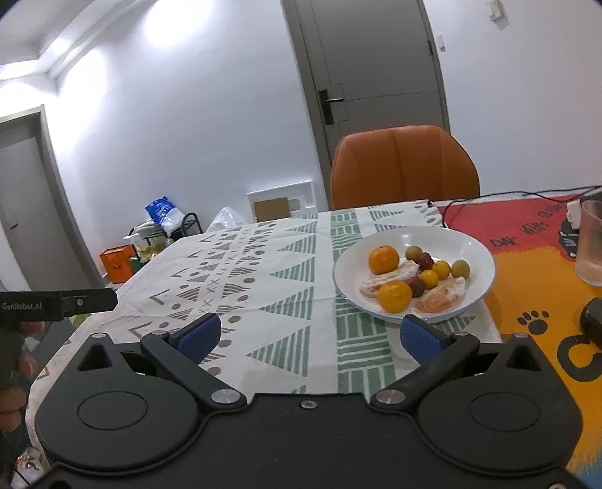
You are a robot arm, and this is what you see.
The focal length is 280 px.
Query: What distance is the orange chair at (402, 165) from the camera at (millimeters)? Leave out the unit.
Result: 852
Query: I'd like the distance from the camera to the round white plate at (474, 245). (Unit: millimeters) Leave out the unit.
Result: 336
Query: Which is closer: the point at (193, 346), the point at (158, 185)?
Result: point at (193, 346)
